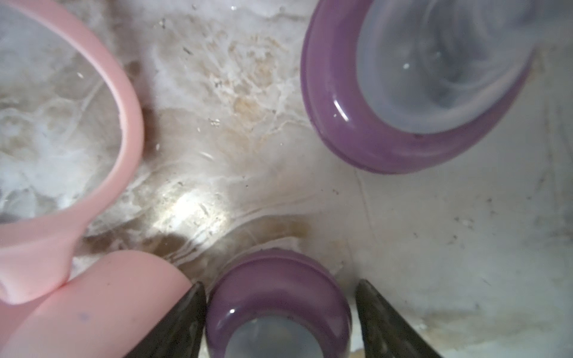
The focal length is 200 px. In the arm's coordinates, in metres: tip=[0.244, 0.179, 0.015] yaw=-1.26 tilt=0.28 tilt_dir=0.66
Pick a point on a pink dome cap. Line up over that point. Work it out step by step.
Pink dome cap: pixel (103, 303)
Spot straight below the gripper: (283, 292)
Gap right in the image ≈ -0.066 m
Gap up in the image ≈ 0.010 m (measured in the arm's xy plane; from this camera angle, the point appears below the landing spot)
Image right, in the arm's axes = (cos(yaw), sin(yaw)) = (cos(-1.26), sin(-1.26)) = (0.306, -0.952)
Image up, in the arm's axes = (-sin(yaw), cos(yaw)) = (0.952, 0.306)
Move = gap right · image right + gap up · image up = -0.066 · (0.306, -0.952) + 0.010 · (0.952, 0.306) = (-0.011, 0.066) m
Target = tip + move = (0.244, 0.179) + (-0.011, 0.066) = (0.233, 0.245) m
Distance to move = √((-0.011)² + 0.066²) = 0.067 m
Already lined up (within 0.02 m)? 0.067 ≥ 0.02, so no
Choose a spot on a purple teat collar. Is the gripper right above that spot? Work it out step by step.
Purple teat collar: pixel (279, 274)
Spot straight below the gripper: (283, 292)
Gap right in the image ≈ 0.000 m
Gap up in the image ≈ 0.019 m
Image right, in the arm's axes = (cos(yaw), sin(yaw)) = (cos(-1.26), sin(-1.26)) = (0.306, -0.952)
Image up, in the arm's axes = (-sin(yaw), cos(yaw)) = (0.952, 0.306)
Move = gap right · image right + gap up · image up = 0.000 · (0.306, -0.952) + 0.019 · (0.952, 0.306) = (0.018, 0.006) m
Target = tip + move = (0.244, 0.179) + (0.018, 0.006) = (0.262, 0.185) m
Distance to move = √(0.018² + 0.006²) = 0.019 m
Lined up (within 0.02 m)? 0.019 < 0.02, so yes
